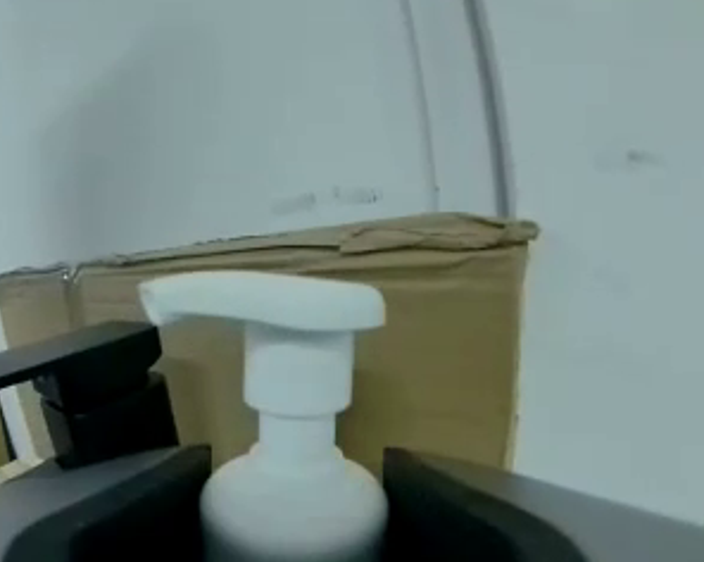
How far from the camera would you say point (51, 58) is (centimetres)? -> roughly 28.7 centimetres
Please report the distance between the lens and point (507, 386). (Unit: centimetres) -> roughly 11.6 centimetres
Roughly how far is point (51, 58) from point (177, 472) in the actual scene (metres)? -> roughly 0.479 metres
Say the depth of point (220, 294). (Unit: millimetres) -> roughly 70 millimetres
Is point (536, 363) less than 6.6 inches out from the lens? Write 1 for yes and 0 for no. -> 1
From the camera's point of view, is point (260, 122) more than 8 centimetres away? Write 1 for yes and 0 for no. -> 1
